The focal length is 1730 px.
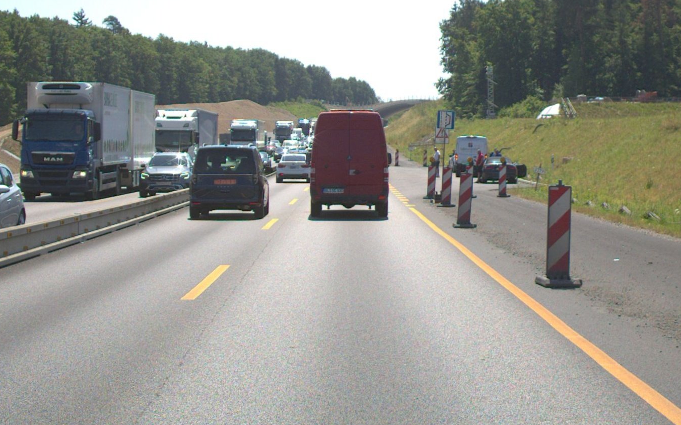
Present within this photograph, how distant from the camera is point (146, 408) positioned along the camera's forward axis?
1071 cm

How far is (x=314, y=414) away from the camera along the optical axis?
409 inches

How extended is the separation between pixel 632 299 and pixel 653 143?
57759 mm

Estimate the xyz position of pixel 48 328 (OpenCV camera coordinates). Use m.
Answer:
(-2.61, 1.03, 15.44)

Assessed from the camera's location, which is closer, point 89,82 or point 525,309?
point 525,309

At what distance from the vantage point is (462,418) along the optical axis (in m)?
10.3

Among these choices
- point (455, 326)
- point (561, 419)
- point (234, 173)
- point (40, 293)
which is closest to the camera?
point (561, 419)

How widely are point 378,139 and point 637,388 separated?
3032 centimetres

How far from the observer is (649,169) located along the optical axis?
65.3 metres

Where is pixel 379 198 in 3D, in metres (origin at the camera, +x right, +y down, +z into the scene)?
(0.95, -0.34, 41.76)

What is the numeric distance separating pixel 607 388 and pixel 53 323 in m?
6.18

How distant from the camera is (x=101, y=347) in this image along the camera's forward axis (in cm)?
1395

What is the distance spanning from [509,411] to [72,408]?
2687 millimetres

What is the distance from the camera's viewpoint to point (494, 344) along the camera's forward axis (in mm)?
14329

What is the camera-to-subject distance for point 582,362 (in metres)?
13.1

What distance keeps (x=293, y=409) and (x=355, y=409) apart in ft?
1.25

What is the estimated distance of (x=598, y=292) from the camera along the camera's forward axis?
65.0 feet

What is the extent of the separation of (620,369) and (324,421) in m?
3.38

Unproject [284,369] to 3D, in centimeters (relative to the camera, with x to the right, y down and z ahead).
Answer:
(-41, 114, 1260)

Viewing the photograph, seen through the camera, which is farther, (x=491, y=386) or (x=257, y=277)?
(x=257, y=277)

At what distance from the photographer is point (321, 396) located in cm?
1123

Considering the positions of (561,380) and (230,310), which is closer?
(561,380)

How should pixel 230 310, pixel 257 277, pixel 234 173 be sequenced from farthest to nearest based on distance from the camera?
1. pixel 234 173
2. pixel 257 277
3. pixel 230 310
